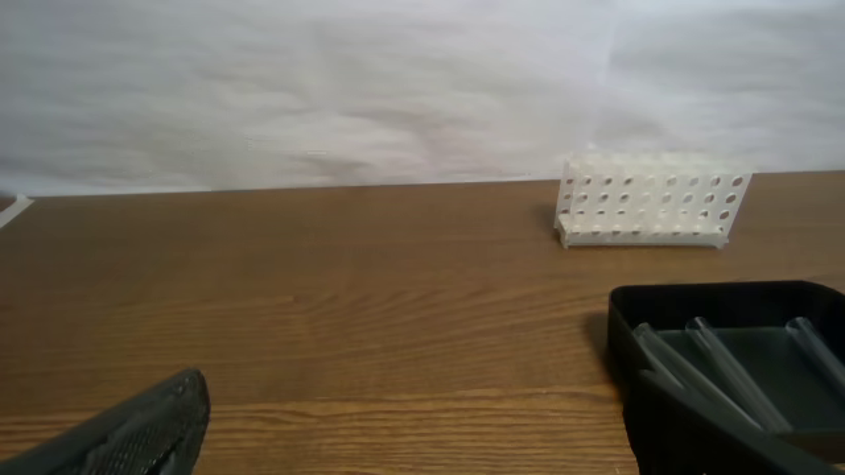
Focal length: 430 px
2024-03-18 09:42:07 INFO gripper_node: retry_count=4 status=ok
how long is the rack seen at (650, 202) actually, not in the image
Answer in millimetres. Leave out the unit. 189
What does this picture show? A robot gripper's view of a wooden tabletop with a few pieces of what looks like lab equipment on it, in front of a pale backdrop.
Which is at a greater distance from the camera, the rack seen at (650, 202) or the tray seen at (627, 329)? rack
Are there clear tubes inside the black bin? Yes, there are.
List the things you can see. A white rack with holes, a black bin, clear tubes, a brown wooden table, a white backdrop and two dark gripper fingers.
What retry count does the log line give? 4
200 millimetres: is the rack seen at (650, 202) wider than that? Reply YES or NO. NO
